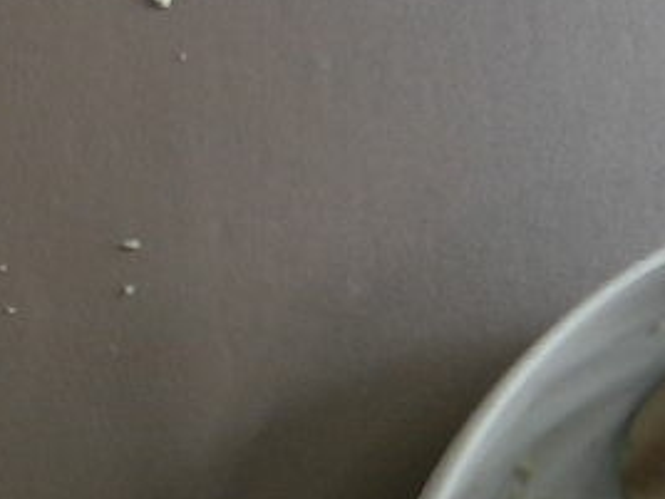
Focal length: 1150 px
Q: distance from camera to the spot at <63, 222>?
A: 6.4 inches
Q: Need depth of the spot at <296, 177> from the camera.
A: 7.1 inches
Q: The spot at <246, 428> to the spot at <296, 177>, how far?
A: 1.6 inches
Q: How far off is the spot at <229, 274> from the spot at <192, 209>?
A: 0.4 inches
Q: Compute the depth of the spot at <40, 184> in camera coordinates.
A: 6.4 inches
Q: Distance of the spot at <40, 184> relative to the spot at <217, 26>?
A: 1.5 inches
